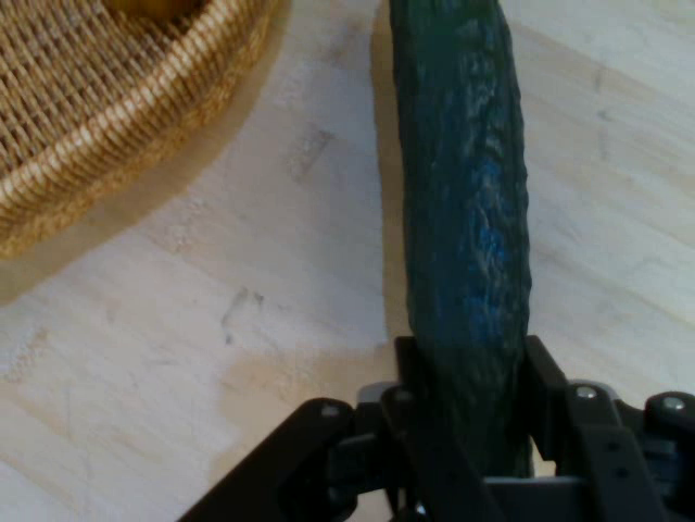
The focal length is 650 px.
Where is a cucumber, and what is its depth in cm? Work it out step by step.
Position in the image: (454, 75)
Edges: (405, 241), (527, 234)
Size in pixels = √((527 - 405)² + (241 - 234)²) = 122 px
True size ≈ 3.1 cm
Depth = focal length · true size / size in pixels = 650 · 3.1 / 122 = 16.5 cm
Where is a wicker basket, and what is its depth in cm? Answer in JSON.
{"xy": [104, 89], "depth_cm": 26.1}
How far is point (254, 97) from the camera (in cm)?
26.3
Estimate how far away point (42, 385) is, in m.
0.248
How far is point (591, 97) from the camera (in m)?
0.249
